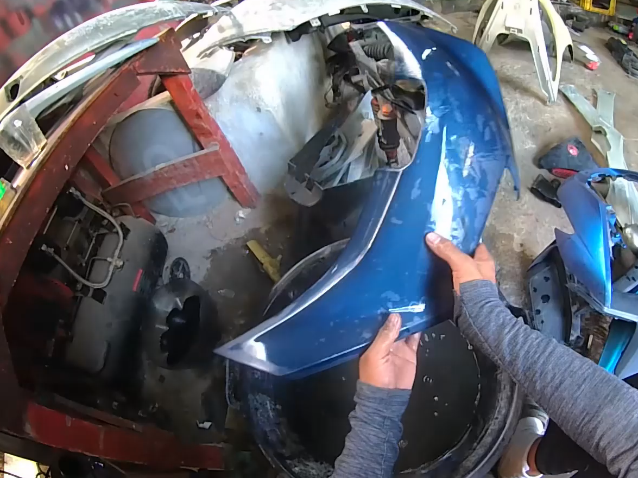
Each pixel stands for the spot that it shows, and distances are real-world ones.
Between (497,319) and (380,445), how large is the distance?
19.8cm

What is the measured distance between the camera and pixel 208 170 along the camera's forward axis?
90.8 cm

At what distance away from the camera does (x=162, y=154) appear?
3.211 ft

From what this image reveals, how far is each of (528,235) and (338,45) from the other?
1.173 m

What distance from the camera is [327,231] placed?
77.9 centimetres

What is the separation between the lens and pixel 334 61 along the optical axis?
1.367 m

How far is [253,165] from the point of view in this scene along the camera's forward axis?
0.996 metres

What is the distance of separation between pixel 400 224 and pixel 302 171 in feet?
1.370

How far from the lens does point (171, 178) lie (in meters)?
0.929

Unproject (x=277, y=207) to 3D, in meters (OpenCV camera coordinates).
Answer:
(-0.135, -0.101, 1.064)

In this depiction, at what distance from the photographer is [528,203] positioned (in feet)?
2.707

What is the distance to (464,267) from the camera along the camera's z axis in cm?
35.7

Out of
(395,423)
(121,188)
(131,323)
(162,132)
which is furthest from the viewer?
(121,188)

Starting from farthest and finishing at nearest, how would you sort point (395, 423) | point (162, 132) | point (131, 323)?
1. point (162, 132)
2. point (131, 323)
3. point (395, 423)

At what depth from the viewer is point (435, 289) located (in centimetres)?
40.8

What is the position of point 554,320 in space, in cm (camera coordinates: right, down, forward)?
(52.4, 17.8, 60.0)

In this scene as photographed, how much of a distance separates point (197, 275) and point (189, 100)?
1.775 feet

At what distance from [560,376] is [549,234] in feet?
2.156

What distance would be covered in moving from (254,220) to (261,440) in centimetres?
72.0

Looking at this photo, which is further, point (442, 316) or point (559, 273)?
point (559, 273)

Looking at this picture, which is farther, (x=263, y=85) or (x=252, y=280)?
(x=252, y=280)

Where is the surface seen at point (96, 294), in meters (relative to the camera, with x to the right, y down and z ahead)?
(-0.588, 0.125, 0.722)
